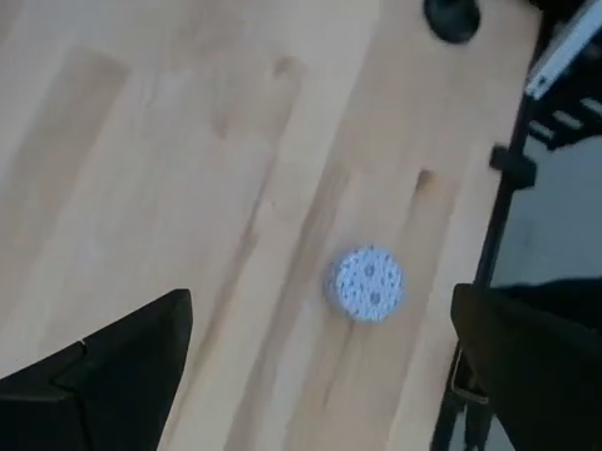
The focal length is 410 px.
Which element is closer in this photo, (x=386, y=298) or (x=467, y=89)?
(x=386, y=298)

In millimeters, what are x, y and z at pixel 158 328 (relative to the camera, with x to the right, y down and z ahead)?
(-30, 22, 83)

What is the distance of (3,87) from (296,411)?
35.3 cm

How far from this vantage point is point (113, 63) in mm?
332

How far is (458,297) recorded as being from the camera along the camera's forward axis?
0.356ft

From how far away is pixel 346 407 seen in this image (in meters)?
0.36

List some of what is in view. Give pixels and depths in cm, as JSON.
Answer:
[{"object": "tin", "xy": [365, 282], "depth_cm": 33.2}]

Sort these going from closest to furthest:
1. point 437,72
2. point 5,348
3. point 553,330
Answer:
point 553,330 → point 5,348 → point 437,72

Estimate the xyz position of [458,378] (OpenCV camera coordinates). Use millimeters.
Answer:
(146, 143, 381)

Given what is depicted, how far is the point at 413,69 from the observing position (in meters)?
0.42

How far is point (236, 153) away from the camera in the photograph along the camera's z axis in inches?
13.97

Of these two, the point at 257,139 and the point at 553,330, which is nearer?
the point at 553,330

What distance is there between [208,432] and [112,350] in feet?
0.96

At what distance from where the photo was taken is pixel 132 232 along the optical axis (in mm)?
320

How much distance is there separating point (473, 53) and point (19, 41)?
0.44 metres

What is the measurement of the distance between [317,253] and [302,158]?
0.09m

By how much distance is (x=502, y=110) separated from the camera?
45.3 centimetres

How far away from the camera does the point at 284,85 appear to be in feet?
1.24
